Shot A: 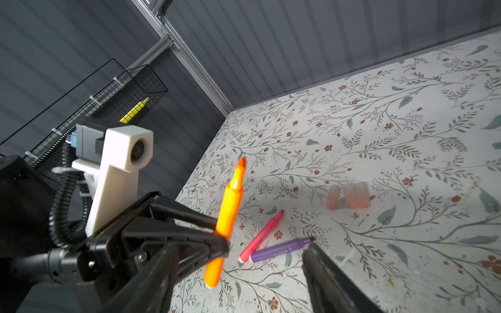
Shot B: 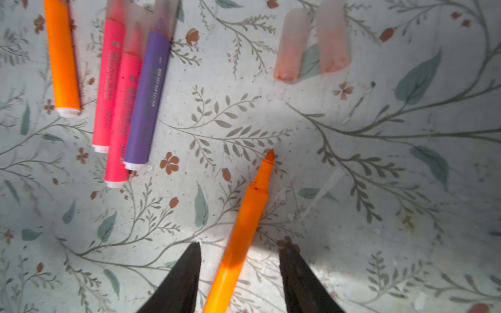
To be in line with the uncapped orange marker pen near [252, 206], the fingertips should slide 8 mm right.
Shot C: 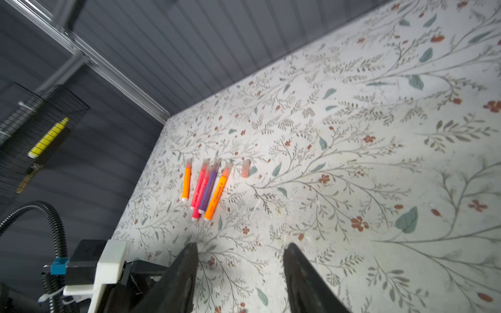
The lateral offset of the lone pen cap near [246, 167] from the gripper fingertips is 14 mm right.
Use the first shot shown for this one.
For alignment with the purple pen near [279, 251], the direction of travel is right.
